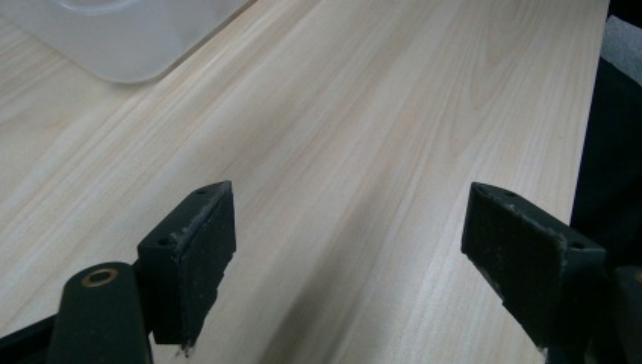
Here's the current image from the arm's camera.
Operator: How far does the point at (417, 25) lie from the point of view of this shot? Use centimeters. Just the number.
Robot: 22.1
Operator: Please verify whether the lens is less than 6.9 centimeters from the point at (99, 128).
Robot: Nope.
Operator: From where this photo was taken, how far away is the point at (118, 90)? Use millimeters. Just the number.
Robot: 165
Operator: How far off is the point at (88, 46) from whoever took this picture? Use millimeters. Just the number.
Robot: 130
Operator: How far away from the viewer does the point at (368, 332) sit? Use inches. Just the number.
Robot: 5.4
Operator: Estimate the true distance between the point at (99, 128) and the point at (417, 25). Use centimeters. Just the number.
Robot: 20.0
